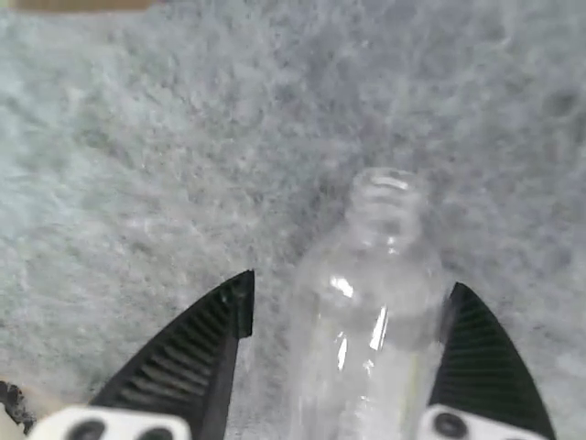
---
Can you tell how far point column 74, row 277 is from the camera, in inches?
5.6 in.
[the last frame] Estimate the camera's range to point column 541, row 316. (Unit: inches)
5.4 in.
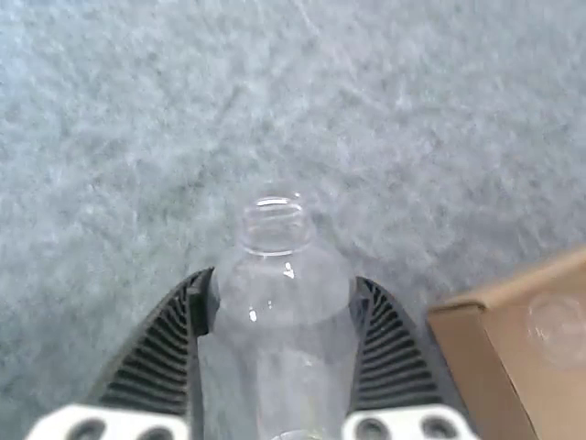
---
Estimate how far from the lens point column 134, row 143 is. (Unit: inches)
8.8 in.
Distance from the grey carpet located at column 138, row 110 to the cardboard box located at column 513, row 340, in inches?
9.4 in.
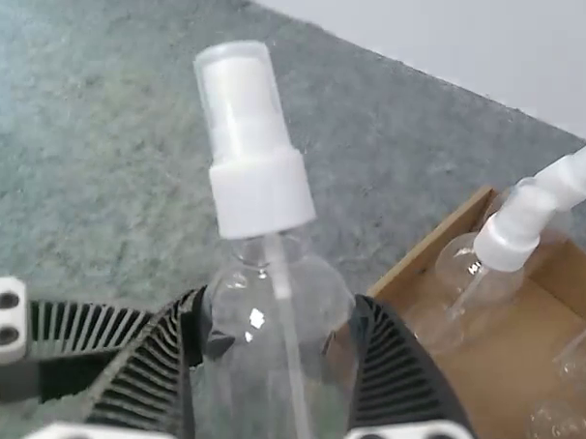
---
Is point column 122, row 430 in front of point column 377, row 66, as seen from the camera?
Yes.
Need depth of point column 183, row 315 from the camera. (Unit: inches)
4.2 in.
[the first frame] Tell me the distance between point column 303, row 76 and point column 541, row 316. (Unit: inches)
4.3 in.
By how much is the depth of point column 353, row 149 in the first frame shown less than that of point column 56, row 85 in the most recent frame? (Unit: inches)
11.9 in.
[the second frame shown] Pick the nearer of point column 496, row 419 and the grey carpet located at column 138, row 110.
Point column 496, row 419.
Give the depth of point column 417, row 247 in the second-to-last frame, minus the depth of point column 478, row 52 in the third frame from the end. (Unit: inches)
5.0 in.
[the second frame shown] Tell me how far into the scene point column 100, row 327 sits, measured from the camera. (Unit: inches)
7.6 in.
